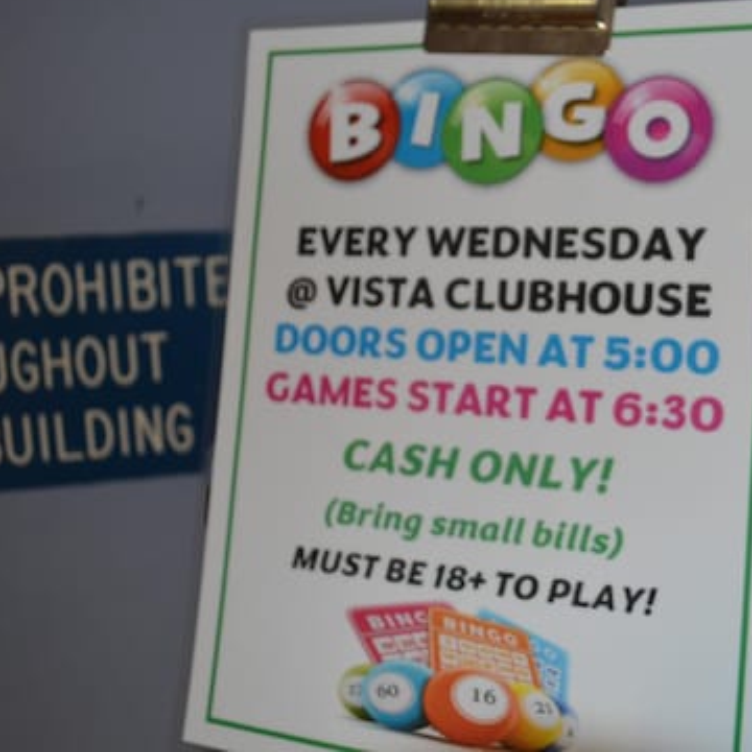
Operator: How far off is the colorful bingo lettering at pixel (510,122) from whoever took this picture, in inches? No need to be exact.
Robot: The camera is 21 in from the colorful bingo lettering at pixel (510,122).
